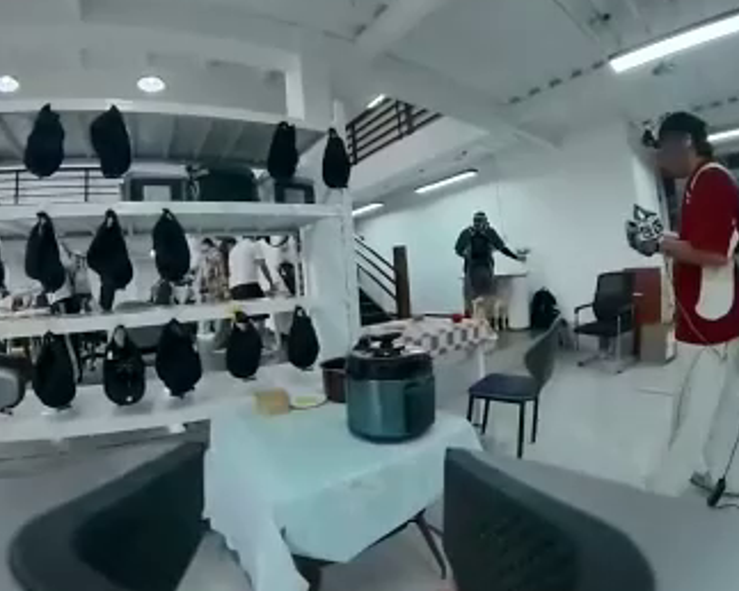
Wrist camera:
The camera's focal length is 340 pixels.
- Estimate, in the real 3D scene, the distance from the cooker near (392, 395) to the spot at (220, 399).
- Roughly 0.8 meters.
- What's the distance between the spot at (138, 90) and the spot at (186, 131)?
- Roughly 2.2 meters.
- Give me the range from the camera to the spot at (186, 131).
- Roughly 1.4 meters.
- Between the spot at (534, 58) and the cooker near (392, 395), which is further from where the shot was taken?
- The spot at (534, 58).
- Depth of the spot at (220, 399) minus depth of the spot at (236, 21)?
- Roughly -0.4 meters.
